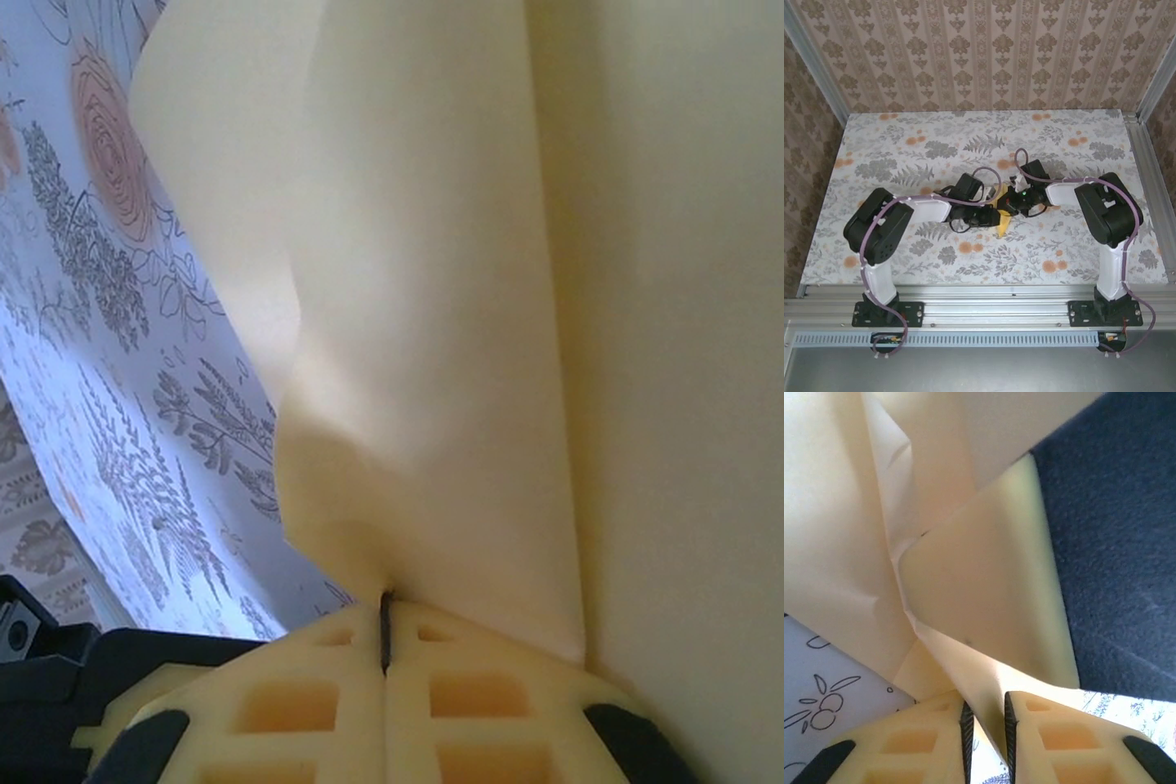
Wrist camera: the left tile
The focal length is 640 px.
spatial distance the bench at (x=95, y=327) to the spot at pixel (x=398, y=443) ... 16.5 centimetres
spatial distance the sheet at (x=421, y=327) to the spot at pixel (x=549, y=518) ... 2.5 centimetres
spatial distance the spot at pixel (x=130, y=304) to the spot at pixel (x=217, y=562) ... 8.3 centimetres
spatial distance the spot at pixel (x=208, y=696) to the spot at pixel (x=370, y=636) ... 2.1 centimetres
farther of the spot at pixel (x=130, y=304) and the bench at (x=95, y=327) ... the bench at (x=95, y=327)
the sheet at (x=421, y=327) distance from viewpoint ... 7.2 centimetres
